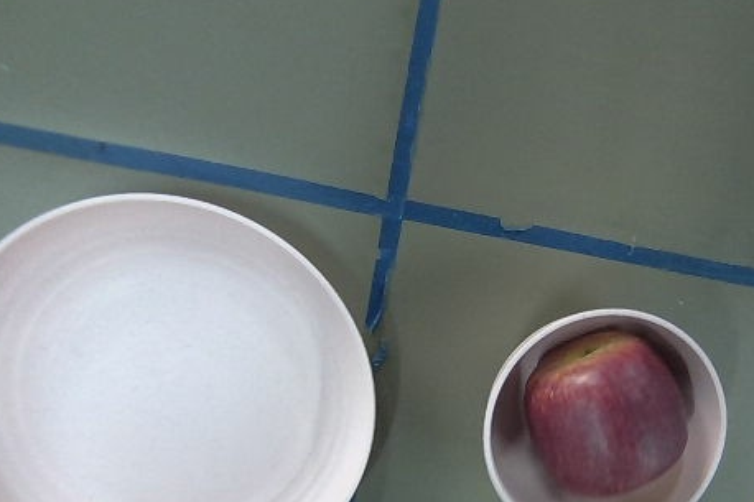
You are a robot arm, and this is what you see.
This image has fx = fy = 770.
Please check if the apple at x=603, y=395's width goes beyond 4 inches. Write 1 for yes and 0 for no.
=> 0
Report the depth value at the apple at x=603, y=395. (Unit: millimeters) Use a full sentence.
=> Along the camera's viewing axis, the apple at x=603, y=395 is 350 millimeters out.
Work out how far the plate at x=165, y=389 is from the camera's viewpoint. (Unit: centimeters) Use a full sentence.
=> The plate at x=165, y=389 appears at a camera distance of 37.5 centimeters.
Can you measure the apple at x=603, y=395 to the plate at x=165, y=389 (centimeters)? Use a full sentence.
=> The segment joining the apple at x=603, y=395 and the plate at x=165, y=389 has a length of 21.1 centimeters.
